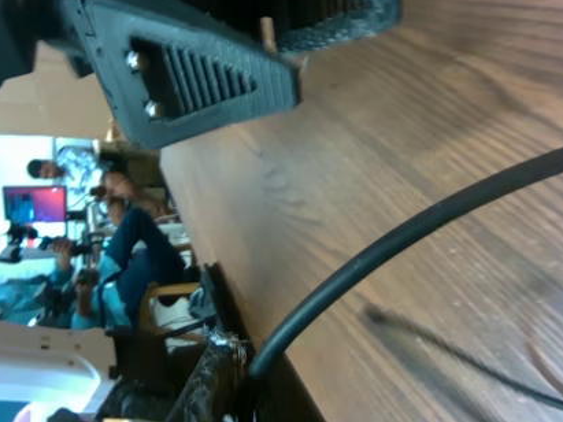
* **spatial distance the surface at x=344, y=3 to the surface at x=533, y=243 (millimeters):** 141
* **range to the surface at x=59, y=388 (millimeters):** 386
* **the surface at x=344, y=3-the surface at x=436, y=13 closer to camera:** surface at x=344, y=3
